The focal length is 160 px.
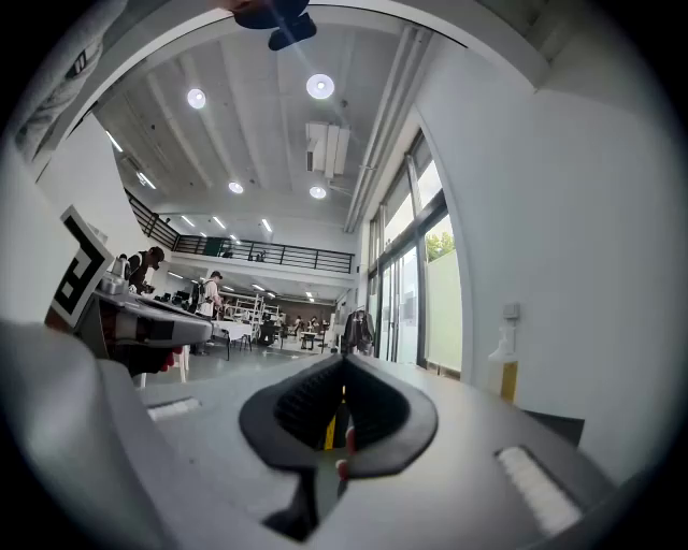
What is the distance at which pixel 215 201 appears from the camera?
16.308 ft

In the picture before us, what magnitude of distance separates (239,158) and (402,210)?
4.973 meters

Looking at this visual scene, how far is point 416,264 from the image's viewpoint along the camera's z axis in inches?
89.63

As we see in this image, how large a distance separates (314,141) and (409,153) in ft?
6.954

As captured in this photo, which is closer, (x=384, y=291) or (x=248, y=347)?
(x=384, y=291)

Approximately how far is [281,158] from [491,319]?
5512 millimetres

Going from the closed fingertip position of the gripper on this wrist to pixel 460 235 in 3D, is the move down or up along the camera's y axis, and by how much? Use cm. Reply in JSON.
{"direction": "up", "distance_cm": 35.6}

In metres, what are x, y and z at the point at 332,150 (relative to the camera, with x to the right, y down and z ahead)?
(-0.303, -3.011, 3.369)

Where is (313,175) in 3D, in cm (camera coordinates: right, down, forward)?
(-96.7, -303.7, 445.0)

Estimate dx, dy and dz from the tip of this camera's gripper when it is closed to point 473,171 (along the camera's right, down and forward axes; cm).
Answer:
(97.5, -84.3, 81.2)

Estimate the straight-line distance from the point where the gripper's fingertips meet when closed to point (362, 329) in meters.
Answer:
3.380

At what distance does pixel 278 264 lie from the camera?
5.249 metres

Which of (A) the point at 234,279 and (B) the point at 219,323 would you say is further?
(A) the point at 234,279

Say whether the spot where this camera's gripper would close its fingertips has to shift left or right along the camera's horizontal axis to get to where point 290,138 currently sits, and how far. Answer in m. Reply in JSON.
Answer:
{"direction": "left", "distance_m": 1.374}

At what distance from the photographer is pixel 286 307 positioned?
6172 millimetres

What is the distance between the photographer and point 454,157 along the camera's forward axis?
1108 millimetres

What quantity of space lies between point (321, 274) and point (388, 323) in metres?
3.135

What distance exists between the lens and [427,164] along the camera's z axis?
85.67 inches

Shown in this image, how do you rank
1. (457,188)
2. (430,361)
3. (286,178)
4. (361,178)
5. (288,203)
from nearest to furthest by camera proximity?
(457,188) < (430,361) < (361,178) < (286,178) < (288,203)

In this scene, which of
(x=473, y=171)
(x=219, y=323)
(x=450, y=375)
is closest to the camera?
(x=473, y=171)

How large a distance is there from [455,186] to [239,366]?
13.423 feet

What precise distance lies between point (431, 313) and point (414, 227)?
1227 mm

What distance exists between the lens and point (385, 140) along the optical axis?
2648 mm

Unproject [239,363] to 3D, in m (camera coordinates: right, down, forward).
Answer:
(-2.121, 1.761, 2.698)

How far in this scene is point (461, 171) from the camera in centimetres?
104.1

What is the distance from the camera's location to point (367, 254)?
4767 millimetres

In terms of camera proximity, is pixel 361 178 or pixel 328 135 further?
pixel 361 178
